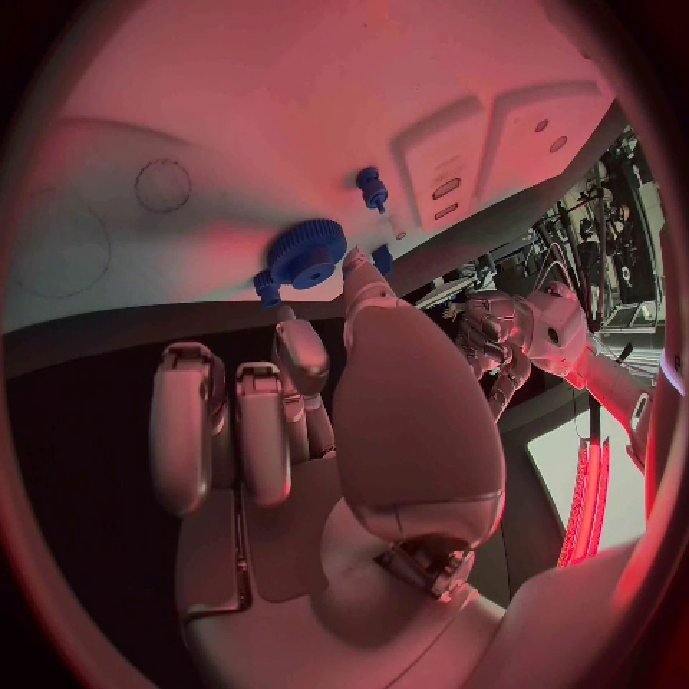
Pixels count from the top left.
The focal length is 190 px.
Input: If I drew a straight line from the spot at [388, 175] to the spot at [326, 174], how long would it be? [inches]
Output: Straight line: 1.6 inches.
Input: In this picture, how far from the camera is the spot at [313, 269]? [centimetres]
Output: Approximately 12.6 centimetres.
